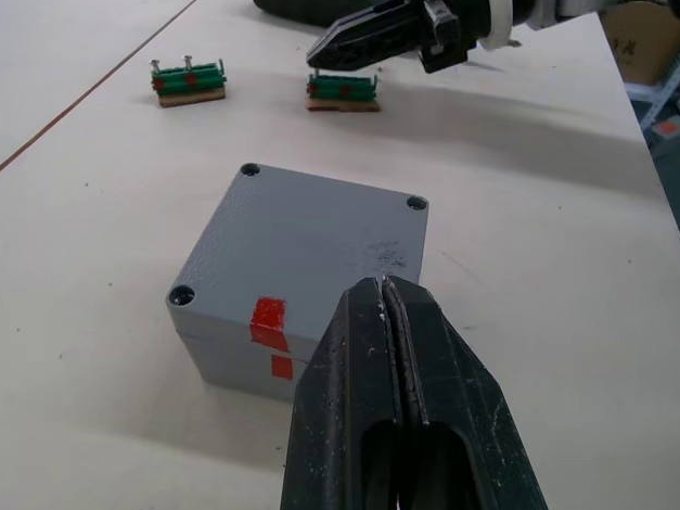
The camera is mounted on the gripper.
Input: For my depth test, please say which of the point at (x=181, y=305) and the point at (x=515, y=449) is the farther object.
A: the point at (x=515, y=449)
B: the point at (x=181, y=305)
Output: B
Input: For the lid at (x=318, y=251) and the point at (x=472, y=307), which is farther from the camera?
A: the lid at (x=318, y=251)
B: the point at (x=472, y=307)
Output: B
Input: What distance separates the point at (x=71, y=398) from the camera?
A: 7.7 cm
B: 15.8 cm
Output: B
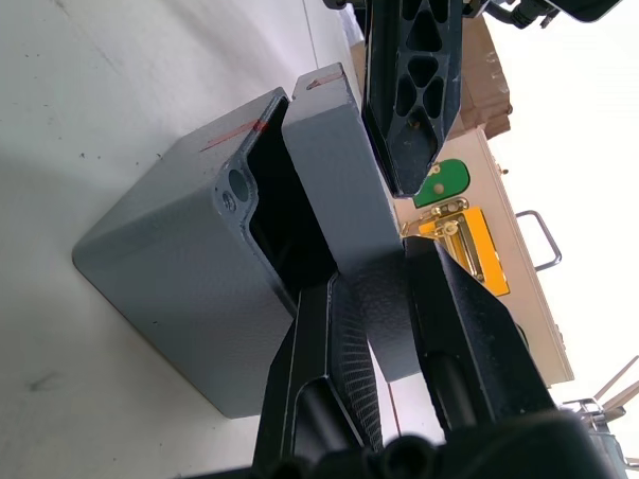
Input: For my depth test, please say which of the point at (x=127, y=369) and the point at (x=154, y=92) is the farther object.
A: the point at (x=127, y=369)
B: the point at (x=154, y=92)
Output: B
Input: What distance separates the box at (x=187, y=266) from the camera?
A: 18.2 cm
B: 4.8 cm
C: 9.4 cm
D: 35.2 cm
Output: C
